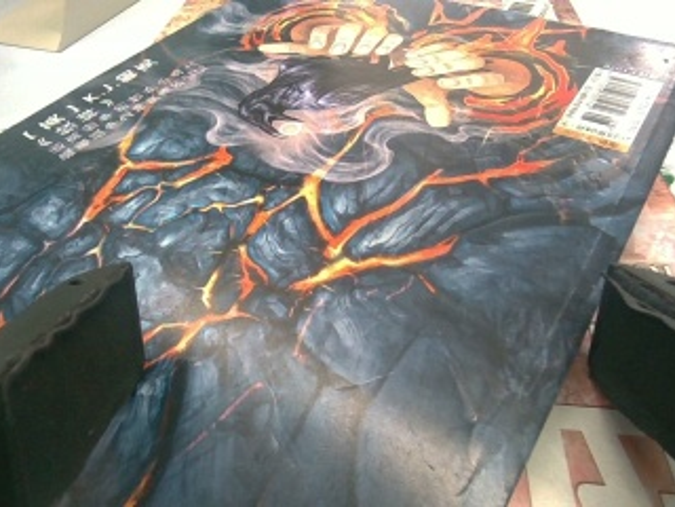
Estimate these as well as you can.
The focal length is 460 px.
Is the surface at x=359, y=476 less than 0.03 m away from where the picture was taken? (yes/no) No
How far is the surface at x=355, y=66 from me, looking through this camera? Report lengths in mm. 163
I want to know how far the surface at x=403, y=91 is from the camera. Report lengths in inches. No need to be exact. 6
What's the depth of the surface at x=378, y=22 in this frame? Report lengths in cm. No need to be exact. 18
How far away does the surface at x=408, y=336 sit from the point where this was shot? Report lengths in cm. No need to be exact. 9
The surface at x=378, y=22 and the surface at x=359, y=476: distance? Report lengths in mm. 168
